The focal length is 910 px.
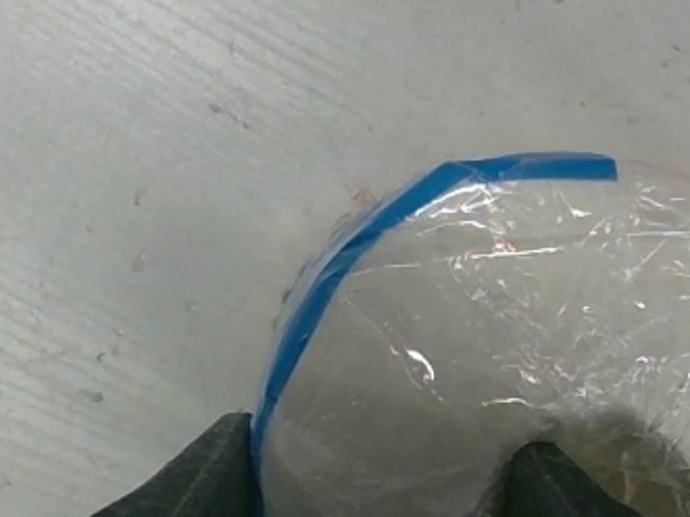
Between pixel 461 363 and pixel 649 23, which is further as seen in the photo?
pixel 649 23

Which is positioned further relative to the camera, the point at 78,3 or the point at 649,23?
the point at 649,23

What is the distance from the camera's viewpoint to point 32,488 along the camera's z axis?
0.798 feet

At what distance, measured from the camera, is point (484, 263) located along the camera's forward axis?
13.6cm

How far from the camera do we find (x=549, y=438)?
0.447 feet

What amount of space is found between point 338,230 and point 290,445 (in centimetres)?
12.1

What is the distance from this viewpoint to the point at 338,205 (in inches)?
9.79

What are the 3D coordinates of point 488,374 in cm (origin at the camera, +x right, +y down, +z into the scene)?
(2.2, 1.8, 13.6)

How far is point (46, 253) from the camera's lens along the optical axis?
23.9 centimetres

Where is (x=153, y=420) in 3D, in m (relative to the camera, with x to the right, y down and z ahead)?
(-0.052, 0.044, 0.246)

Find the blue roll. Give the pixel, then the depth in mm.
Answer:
(603, 303), 137 mm

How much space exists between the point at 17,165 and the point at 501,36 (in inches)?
5.20

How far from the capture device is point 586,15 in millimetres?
254

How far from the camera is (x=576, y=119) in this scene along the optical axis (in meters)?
0.26

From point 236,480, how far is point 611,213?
0.07 m

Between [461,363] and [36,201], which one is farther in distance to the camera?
[36,201]

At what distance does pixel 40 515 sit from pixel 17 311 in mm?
56

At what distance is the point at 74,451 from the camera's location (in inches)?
9.61
